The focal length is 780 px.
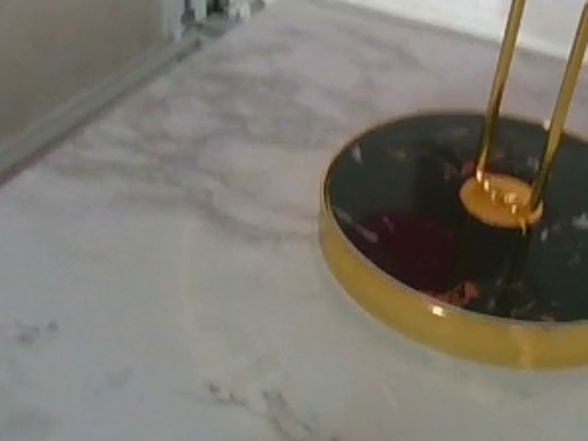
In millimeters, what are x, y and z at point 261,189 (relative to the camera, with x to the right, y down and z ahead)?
(-15, -14, 362)

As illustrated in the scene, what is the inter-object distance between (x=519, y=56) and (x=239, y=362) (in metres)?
0.308

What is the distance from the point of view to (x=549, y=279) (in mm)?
289

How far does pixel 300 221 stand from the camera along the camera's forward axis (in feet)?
1.129

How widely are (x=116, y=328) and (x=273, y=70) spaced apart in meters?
0.217

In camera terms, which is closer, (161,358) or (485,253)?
(161,358)

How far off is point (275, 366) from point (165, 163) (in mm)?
136

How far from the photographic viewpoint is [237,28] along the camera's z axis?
50.0 centimetres

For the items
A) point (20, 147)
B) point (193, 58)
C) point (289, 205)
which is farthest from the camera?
point (193, 58)

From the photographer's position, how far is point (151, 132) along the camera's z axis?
1.304 ft

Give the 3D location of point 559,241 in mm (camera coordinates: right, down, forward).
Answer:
(107, 8, 308)

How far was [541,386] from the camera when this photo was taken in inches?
10.82

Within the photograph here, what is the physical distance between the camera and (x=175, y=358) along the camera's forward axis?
11.03 inches

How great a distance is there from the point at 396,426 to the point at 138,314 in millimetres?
105

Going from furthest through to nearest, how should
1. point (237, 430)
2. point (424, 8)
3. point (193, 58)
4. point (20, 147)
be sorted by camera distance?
point (424, 8)
point (193, 58)
point (20, 147)
point (237, 430)

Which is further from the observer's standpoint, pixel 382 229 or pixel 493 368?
pixel 382 229

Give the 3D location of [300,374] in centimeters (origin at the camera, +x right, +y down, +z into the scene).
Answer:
(0.3, 5.4, 27.6)

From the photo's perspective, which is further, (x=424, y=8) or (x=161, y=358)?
(x=424, y=8)

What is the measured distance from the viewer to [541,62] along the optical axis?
48.2cm

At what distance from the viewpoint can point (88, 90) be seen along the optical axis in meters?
0.484

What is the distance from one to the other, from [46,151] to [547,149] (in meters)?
0.254

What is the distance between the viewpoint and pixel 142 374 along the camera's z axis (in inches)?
10.78

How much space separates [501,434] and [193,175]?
0.609 feet
